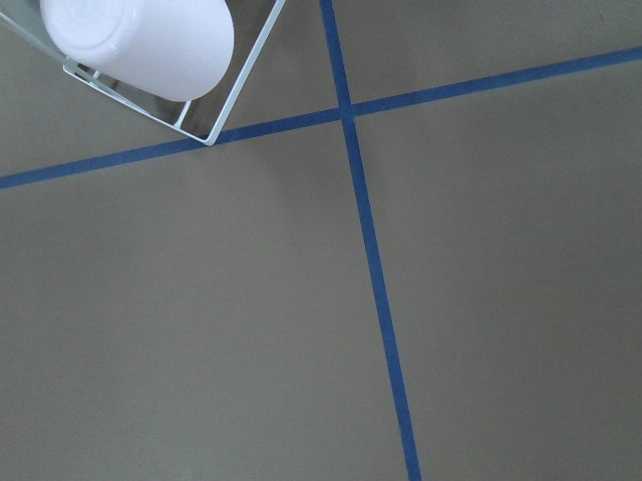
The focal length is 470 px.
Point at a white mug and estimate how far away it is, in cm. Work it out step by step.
Pixel: (168, 47)
Edge pixels: (61, 50), (232, 50)
Apparent size = 232 − 61 = 171 px
Real size ≈ 9.4 cm
Depth = focal length × real size / apparent size = 470 × 9.4 / 171 = 25.8 cm
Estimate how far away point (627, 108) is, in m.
0.36
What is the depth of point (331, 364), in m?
0.37
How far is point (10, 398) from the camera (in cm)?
39.0
